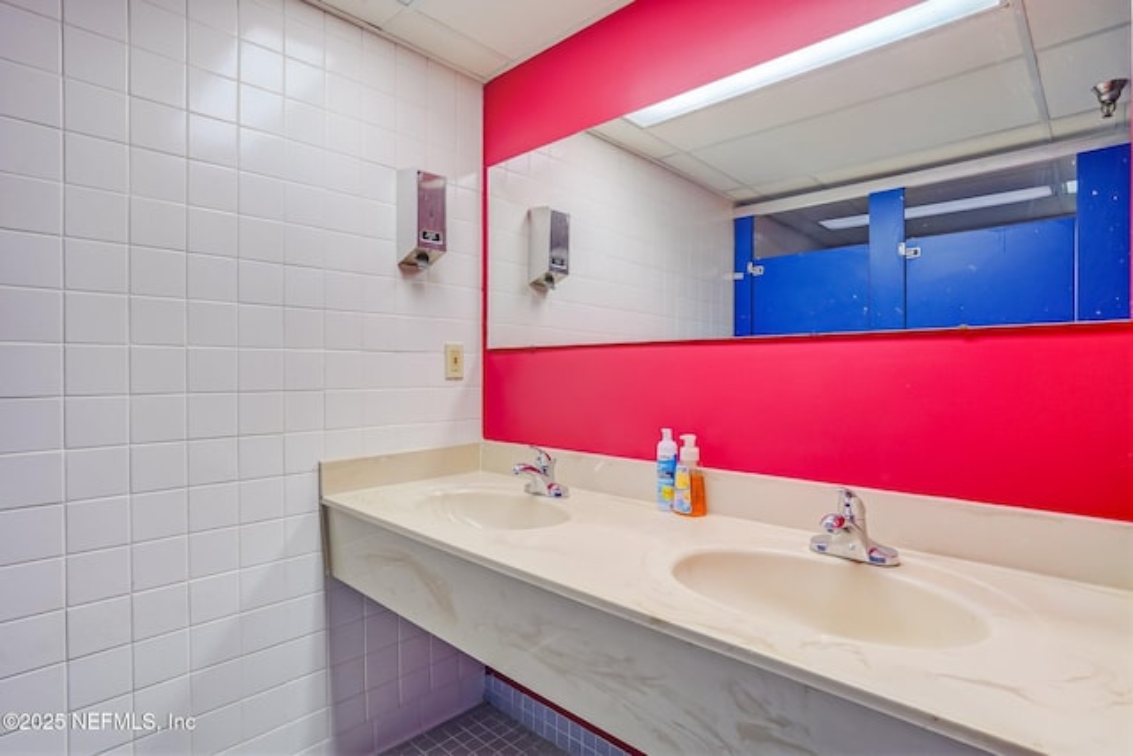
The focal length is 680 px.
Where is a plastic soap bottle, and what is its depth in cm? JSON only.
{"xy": [666, 470], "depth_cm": 135.1}
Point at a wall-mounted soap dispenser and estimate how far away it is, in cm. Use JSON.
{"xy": [420, 218], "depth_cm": 158.1}
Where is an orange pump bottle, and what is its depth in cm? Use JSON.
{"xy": [689, 480], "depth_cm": 130.6}
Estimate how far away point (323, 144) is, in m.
1.48
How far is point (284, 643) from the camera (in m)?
1.45
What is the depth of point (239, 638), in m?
1.38
